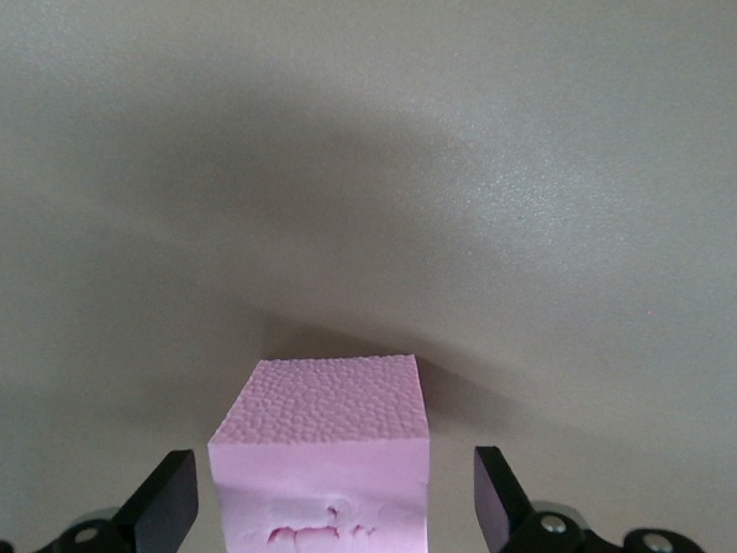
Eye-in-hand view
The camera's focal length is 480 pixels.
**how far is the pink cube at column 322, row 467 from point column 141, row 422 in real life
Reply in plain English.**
distance from point column 141, row 422 to the pink cube at column 322, row 467 is roughly 106 millimetres

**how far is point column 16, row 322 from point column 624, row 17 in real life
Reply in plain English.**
distance from point column 624, row 17 to point column 16, row 322 is roughly 237 millimetres

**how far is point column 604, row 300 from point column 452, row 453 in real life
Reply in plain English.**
distance from point column 452, row 453 to point column 604, row 300 is roughly 81 millimetres

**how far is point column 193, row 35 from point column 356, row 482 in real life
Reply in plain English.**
distance from point column 356, row 482 to point column 193, row 35 is roughly 145 millimetres

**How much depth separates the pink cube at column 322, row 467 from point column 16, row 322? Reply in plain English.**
Along the optical axis, point column 16, row 322 is offset behind the pink cube at column 322, row 467 by 63 millimetres.

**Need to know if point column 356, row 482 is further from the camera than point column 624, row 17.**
No

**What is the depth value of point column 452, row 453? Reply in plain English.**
The camera sees point column 452, row 453 at a depth of 186 millimetres.

